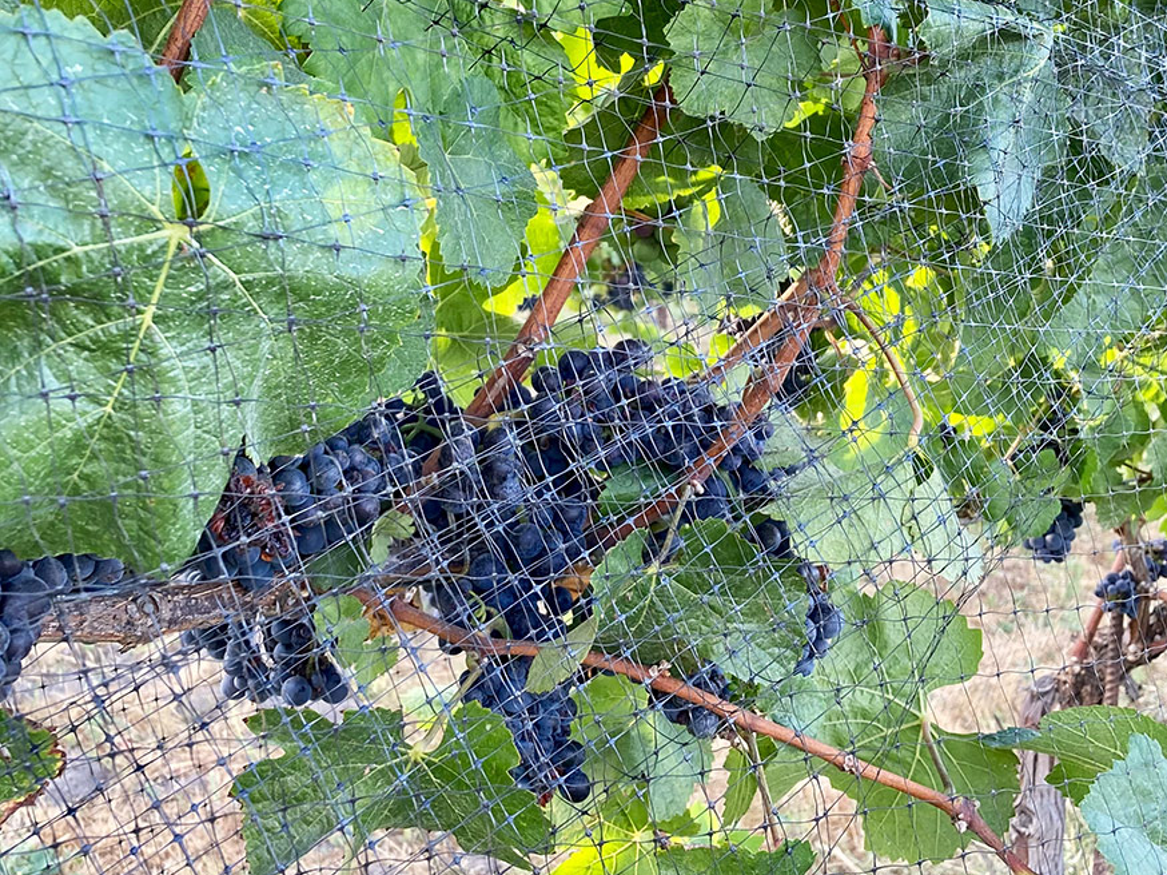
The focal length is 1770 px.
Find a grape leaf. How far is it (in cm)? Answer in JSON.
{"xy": [385, 786], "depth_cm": 67.0}
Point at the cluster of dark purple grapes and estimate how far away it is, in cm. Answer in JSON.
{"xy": [273, 657], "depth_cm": 67.9}
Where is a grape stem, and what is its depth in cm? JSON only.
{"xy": [783, 736], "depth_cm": 72.8}
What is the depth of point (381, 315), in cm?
58.7
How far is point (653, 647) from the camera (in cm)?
73.1
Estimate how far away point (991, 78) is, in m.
0.778
